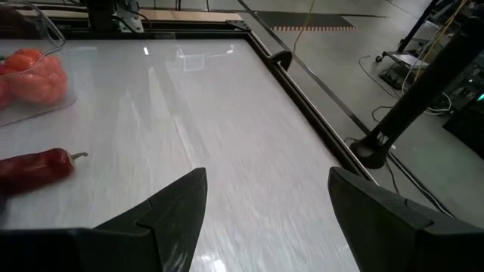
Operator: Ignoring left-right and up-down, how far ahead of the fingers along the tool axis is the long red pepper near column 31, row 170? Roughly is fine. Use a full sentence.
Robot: Along where the gripper points, the separation between its tips and the long red pepper near column 31, row 170 is 17cm.
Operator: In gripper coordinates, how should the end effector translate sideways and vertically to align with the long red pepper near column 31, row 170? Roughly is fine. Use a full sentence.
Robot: To center the long red pepper near column 31, row 170 on the tool axis, the gripper moves 27cm to the left and 8cm down.
